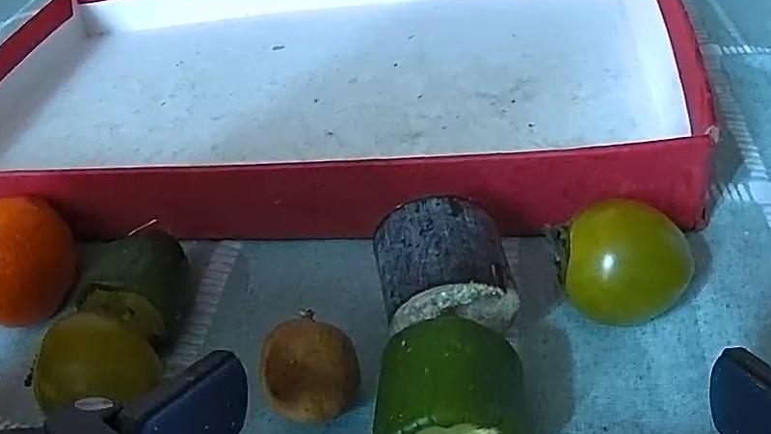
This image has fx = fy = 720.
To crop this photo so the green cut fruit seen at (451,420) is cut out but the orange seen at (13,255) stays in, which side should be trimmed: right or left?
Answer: right
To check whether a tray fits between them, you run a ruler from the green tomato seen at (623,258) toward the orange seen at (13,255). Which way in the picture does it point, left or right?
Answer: left
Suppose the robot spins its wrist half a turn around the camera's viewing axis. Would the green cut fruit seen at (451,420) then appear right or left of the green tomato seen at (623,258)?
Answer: right
